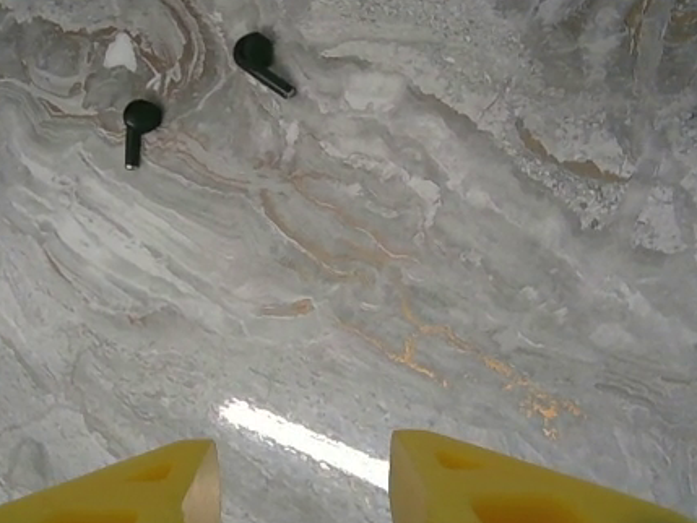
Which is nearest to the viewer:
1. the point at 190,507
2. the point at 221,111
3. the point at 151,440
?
the point at 190,507

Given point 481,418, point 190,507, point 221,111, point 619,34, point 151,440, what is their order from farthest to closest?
point 151,440, point 221,111, point 481,418, point 619,34, point 190,507

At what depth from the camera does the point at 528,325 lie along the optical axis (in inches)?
8.61

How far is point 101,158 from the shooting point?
0.297m

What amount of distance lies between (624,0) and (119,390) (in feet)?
0.860

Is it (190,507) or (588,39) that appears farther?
(588,39)

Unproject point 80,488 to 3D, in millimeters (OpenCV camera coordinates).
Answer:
(-32, 27, 74)

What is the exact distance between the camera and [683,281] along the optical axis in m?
0.199

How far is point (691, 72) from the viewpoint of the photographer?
195 mm

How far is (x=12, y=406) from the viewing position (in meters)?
0.332

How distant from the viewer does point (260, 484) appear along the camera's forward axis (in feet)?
0.876

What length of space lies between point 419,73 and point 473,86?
0.81 inches

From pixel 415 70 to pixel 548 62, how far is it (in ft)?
0.151

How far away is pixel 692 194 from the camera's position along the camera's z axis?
0.197m

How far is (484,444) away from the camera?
227mm

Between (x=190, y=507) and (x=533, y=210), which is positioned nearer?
(x=190, y=507)

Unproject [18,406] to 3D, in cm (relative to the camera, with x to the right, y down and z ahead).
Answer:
(-17.6, 7.8, 33.0)

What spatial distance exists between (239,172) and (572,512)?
21.5cm

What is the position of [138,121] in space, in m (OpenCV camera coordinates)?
(-0.094, -0.063, 0.275)

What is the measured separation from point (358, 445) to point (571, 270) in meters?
0.102

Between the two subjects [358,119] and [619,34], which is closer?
[619,34]

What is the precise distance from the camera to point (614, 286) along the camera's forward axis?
207 mm
